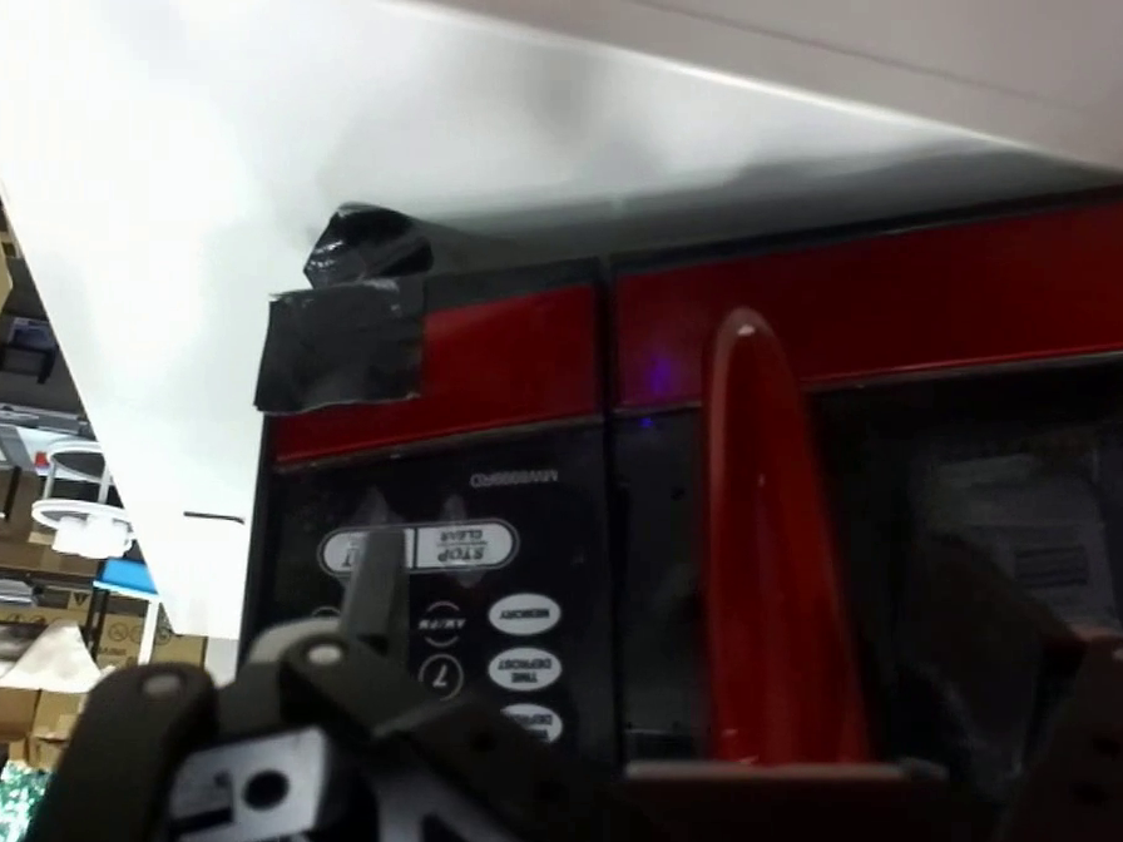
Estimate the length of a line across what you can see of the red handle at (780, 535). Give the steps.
Actual size ≈ 2.5 cm
Edge pixels: (704, 538), (832, 533)
Size in pixels = √((832 - 704)² + (538 - 533)²) = 128 px
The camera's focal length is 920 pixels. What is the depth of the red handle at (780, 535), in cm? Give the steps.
Distance from the camera = focal length · actual size / size in pixels = 920 · 2.5 / 128 = 18.0 cm
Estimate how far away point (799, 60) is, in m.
0.223
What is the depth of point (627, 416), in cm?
23.2
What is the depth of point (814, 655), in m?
0.172
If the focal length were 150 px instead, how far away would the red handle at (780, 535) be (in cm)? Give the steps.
Distance from the camera = focal length · actual size / size in pixels = 150 · 2.5 / 128 = 2.9 cm
